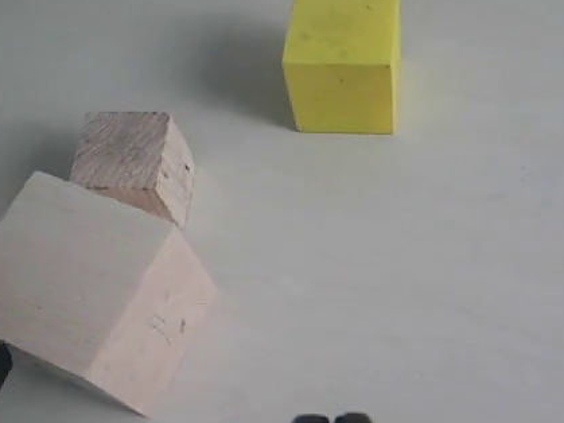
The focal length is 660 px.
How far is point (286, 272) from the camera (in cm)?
37.7
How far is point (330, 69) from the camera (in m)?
0.362
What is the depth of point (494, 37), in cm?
43.2
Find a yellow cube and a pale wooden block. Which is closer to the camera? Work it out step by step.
Yellow cube: at (342, 49), depth ≈ 36.2 cm
Pale wooden block: at (81, 279), depth ≈ 29.7 cm
Comparison: 29.7 < 36.2
Closer: pale wooden block
